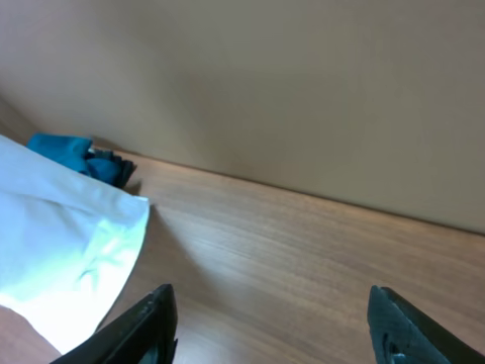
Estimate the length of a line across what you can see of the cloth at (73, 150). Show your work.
Physical span ≈ 22.1 cm
Edges: (36, 134), (129, 175)
Apparent span = sqrt((129 - 36)^2 + (175 - 134)^2) = 102 px
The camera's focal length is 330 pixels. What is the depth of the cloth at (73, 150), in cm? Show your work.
Distance = focal length * physical span / apparent span = 330 * 22.1 / 102 = 71.5 cm
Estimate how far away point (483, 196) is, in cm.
38.9
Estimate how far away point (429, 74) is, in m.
0.278
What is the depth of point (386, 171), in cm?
42.5
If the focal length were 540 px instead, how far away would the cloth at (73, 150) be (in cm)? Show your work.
Distance = focal length * physical span / apparent span = 540 * 22.1 / 102 = 117.0 cm
